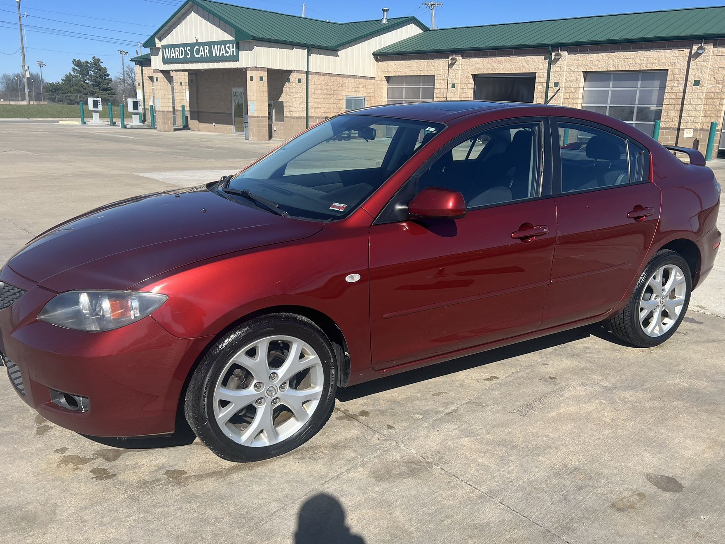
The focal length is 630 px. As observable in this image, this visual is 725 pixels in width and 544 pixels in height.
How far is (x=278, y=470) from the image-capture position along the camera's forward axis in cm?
307

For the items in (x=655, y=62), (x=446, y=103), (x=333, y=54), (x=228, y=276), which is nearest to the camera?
(x=228, y=276)

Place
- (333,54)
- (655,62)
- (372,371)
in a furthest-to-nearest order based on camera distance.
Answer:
(333,54), (655,62), (372,371)

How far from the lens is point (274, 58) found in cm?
3067

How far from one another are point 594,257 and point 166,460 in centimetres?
281

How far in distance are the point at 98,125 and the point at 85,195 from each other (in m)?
36.0

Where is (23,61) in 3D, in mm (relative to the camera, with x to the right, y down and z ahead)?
(-35346, -21963, 65577)

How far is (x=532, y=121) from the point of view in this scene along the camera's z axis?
3.91 m

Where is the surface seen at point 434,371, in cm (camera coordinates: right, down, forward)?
(49, 67, 423)

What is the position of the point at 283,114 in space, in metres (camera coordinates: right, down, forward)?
(-4.15, -8.29, 32.99)

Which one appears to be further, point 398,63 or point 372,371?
point 398,63

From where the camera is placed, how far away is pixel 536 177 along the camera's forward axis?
3846 mm

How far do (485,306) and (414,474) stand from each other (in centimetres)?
108

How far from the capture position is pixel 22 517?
8.73ft

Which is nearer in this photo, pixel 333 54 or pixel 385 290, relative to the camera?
pixel 385 290

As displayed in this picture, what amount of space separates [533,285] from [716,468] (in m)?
1.34

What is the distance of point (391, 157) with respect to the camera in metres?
3.71

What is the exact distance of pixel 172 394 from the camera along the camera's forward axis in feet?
9.27

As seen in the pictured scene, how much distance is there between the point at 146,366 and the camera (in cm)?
273

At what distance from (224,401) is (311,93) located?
31.4m

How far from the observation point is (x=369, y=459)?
316 centimetres

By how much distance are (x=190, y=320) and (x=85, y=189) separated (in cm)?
976

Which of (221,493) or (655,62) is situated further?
(655,62)
